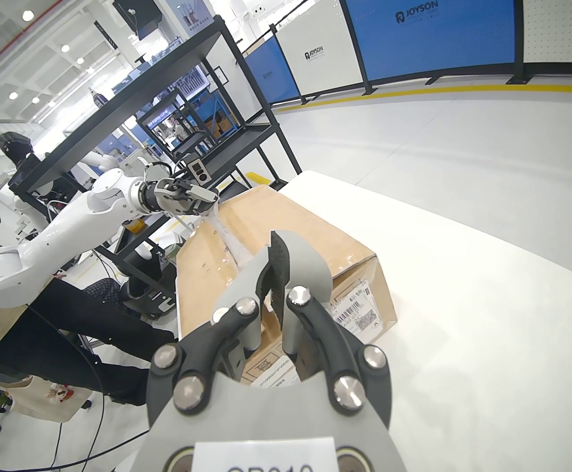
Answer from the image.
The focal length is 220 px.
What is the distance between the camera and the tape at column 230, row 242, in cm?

Roughly 34.5 centimetres.

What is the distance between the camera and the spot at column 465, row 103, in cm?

Roughly 146.5 centimetres.

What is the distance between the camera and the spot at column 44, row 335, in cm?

Roughly 66.2 centimetres.

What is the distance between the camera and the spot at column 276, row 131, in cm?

Roughly 77.0 centimetres.

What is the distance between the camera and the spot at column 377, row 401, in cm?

Roughly 6.0 centimetres.

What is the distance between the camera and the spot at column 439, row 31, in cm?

Roughly 152.2 centimetres.

